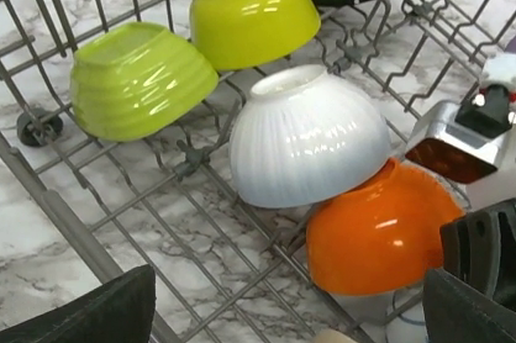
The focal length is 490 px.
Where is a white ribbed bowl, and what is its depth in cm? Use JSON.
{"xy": [310, 138], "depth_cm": 30.1}
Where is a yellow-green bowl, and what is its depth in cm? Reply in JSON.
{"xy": [254, 14], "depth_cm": 36.7}
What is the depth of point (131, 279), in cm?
13.2
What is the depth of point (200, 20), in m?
0.38
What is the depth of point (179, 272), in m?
0.39
